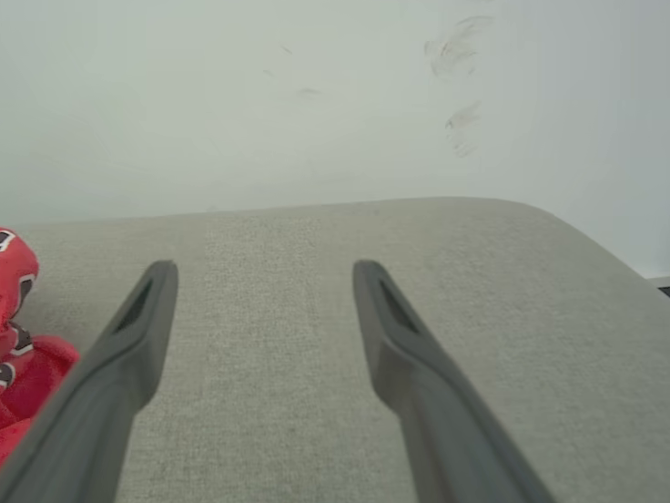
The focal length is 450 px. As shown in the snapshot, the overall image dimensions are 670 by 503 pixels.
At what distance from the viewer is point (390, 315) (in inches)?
3.62

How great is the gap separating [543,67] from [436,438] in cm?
65.2

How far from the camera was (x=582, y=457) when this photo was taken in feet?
0.725

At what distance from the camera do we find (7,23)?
1.485ft

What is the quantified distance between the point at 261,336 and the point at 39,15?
0.479 meters

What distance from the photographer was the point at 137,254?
33.9 cm

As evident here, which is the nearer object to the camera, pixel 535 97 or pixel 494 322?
pixel 494 322

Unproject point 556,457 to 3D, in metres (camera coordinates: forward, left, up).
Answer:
(0.219, -0.100, -0.094)

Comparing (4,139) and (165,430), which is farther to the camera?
(4,139)

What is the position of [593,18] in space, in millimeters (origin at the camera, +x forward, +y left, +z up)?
(593, -317, 289)

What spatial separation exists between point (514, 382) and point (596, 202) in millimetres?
590

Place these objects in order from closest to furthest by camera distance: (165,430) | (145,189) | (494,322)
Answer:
1. (165,430)
2. (494,322)
3. (145,189)

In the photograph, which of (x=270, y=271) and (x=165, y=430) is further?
(x=270, y=271)

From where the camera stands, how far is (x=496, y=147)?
2.158ft

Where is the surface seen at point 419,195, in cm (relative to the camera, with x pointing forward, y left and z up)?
(67.5, -12.0, 8.2)

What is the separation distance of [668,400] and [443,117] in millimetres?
447

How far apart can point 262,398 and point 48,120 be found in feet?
1.632

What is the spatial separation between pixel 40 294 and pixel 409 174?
502mm

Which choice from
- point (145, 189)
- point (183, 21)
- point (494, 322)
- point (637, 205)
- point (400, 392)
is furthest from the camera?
point (637, 205)

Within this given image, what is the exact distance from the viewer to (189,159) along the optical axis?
578mm

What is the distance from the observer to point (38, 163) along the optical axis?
53.7 centimetres

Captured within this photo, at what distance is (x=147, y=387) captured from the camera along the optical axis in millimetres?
80

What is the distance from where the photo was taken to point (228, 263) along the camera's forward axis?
0.333m
